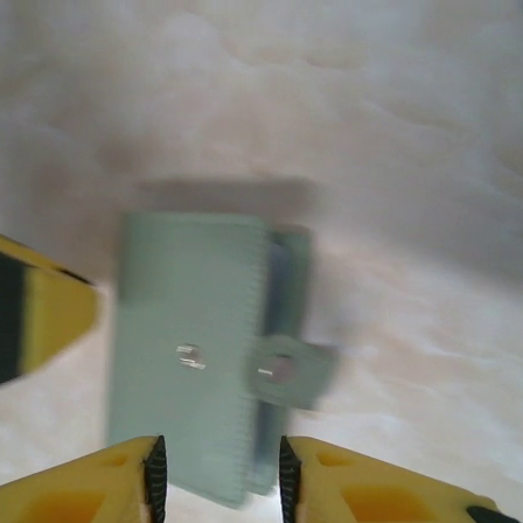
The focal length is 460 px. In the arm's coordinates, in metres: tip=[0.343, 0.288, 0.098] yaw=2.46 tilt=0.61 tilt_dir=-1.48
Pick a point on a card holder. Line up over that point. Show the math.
Card holder: at (214, 367)
Going straight down, the gripper lands at: (316, 380)
Error right in the image: about -0.033 m
Error up in the image: about 0.004 m
Image right, in the arm's axes = (cos(yaw), sin(yaw)) = (cos(2.46), sin(2.46)) = (-0.777, 0.630)
Image up, in the arm's axes = (-sin(yaw), cos(yaw)) = (-0.630, -0.777)
Move = error right * image right + error up * image up = -0.033 * (-0.777, 0.630) + 0.004 * (-0.630, -0.777) = (0.023, -0.024) m
New position = tip + move = (0.343, 0.288) + (0.023, -0.024) = (0.366, 0.264) m
Distance to move = sqrt(0.023^2 + (-0.024)^2) = 0.033 m
Lined up to begin with (within 0.02 m)? 0.033 >= 0.02, so no
